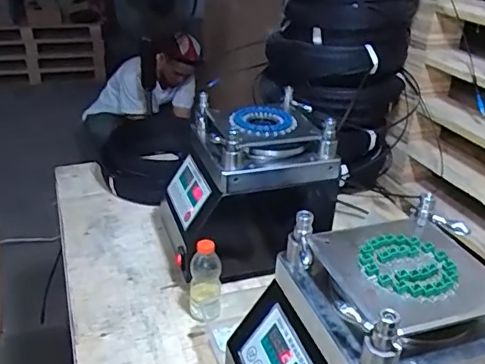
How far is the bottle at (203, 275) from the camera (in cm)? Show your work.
Edge pixels: (206, 239), (204, 322)
Real size ≈ 13.6 cm
Size in pixels = √((206 - 204)² + (322 - 239)²) = 83 px
Focal length ≈ 520 px
Depth = focal length · real size / size in pixels = 520 · 13.6 / 83 = 85.2 cm
